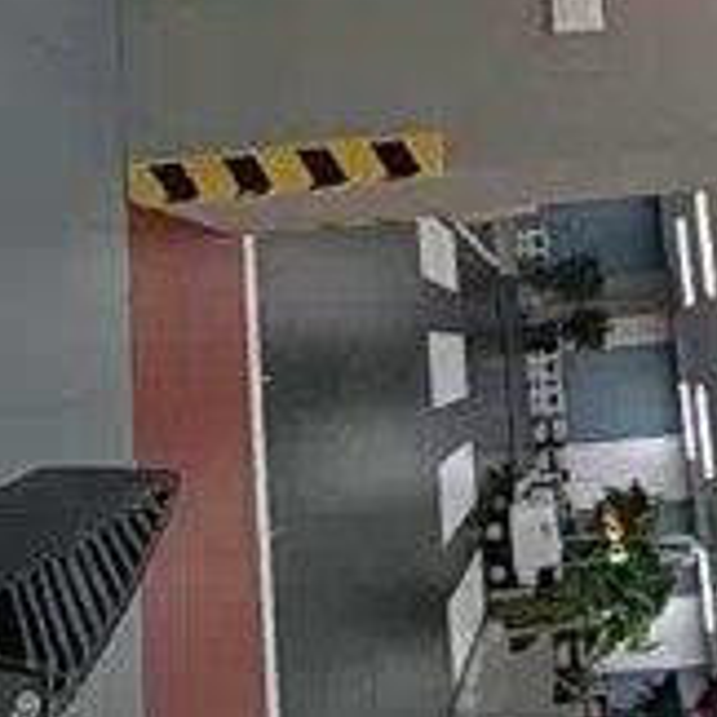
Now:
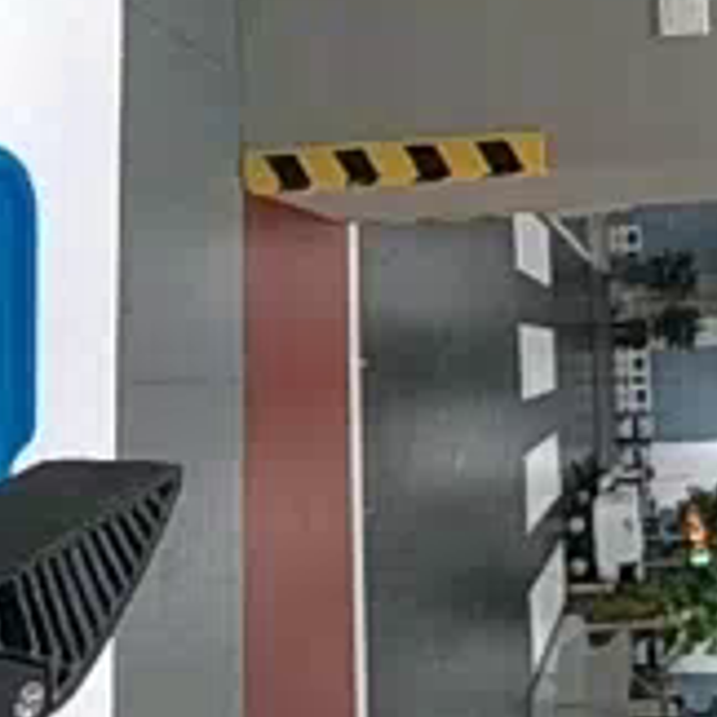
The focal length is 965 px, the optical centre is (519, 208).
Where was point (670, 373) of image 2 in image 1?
[581, 375]
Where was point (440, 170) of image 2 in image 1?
[336, 174]
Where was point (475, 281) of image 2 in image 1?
[381, 289]
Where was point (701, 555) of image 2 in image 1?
[619, 553]
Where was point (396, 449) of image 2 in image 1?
[302, 465]
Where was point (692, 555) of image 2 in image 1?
[610, 554]
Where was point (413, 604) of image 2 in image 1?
[327, 623]
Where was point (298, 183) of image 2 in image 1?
[186, 194]
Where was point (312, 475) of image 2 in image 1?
[213, 498]
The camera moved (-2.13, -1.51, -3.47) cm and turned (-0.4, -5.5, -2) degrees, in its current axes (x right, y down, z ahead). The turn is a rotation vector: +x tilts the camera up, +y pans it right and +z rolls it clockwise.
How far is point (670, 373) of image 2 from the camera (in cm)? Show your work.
In image 1: (581, 375)
Lens distortion: small
Corrected for the turn = (581, 375) rotated by (0.4, 5.5, 2) degrees = (669, 374)
Shift in x = 669 - 670 = -1 px, too small to triangulate
Estimated depth ~ 1081.0 cm
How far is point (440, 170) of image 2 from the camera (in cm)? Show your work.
In image 1: (336, 174)
Lens distortion: small
Corrected for the turn = (336, 174) rotated by (0.4, 5.5, 2) degrees = (432, 163)
Shift in x = 432 - 440 = -8 px, too small to triangulate
Estimated depth ~ 245.0 cm
